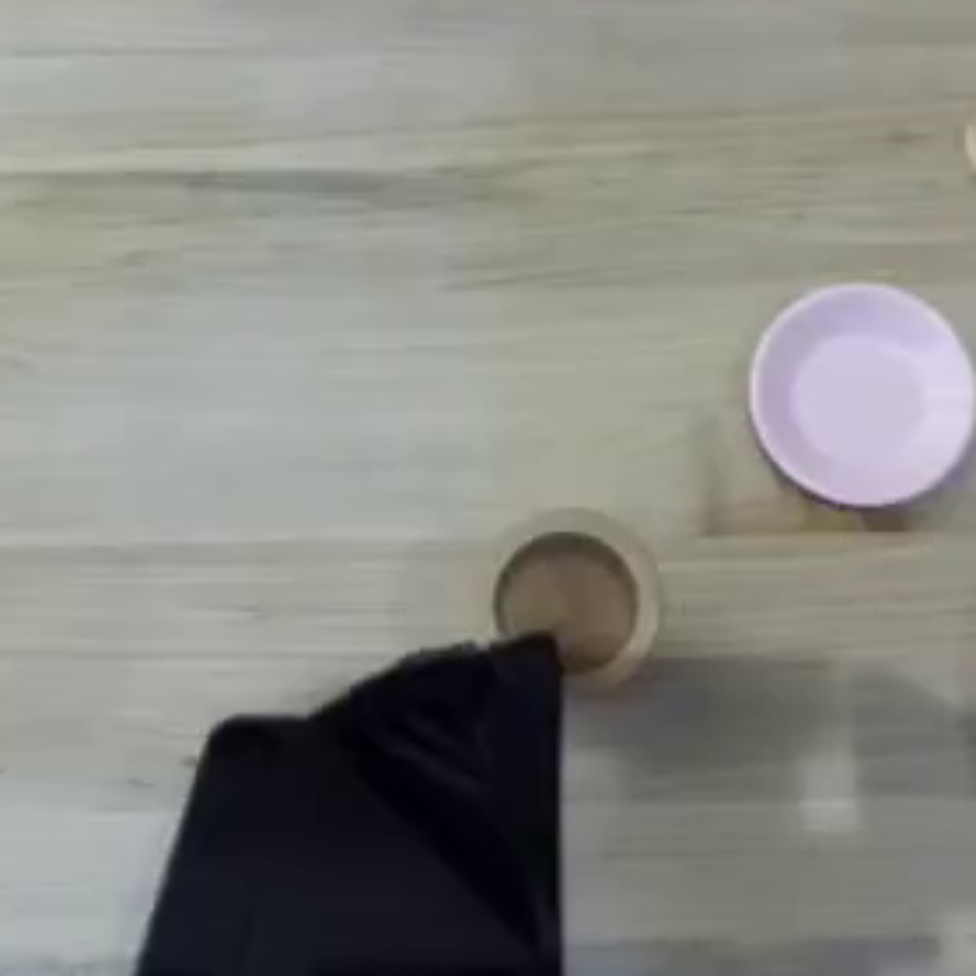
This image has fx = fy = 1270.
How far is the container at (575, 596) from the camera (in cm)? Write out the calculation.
Physical size ≈ 5.1 cm
Edges: (509, 552), (656, 633)
Size in the image = sqrt((656 - 509)^2 + (633 - 552)^2) = 168 px
Distance from the camera = focal length * physical size / size in the image = 1270 * 5.1 / 168 = 38.6 cm
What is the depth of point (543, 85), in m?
0.47
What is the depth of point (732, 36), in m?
0.47
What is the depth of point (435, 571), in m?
0.44
